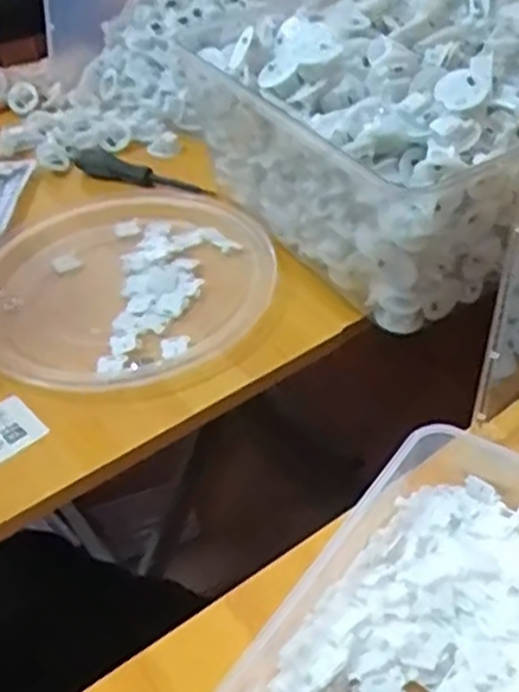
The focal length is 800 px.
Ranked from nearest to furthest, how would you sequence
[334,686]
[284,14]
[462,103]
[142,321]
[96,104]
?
[334,686] → [462,103] → [142,321] → [284,14] → [96,104]

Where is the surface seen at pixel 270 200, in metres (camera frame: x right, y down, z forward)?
(0.009, -0.116, 0.640)

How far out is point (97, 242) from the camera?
0.69 metres

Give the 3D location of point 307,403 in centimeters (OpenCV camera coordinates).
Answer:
(5.6, 6.7, 93.5)

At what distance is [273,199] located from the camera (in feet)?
2.08

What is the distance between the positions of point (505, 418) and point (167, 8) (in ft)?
2.14

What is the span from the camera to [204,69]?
0.65m

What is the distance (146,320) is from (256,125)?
6.52 inches

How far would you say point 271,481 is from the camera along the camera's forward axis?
3.131 feet

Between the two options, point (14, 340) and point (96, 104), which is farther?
point (96, 104)

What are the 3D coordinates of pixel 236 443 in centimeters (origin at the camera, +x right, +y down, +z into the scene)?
(-2.6, 11.1, 91.4)

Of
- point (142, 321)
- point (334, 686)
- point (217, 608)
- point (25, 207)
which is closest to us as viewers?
point (334, 686)

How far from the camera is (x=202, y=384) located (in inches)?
21.83

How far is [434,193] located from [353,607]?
0.24m

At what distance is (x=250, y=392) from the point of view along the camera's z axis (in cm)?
55.1

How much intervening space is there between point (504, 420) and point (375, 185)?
0.17m

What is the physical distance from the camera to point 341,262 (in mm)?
584

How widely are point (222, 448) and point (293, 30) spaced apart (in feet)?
1.51

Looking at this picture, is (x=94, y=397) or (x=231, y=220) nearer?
(x=94, y=397)

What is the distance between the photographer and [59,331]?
62.3 cm

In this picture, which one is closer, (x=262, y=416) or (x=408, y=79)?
(x=408, y=79)

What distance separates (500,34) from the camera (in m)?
0.56

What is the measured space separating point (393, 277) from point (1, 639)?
418 mm
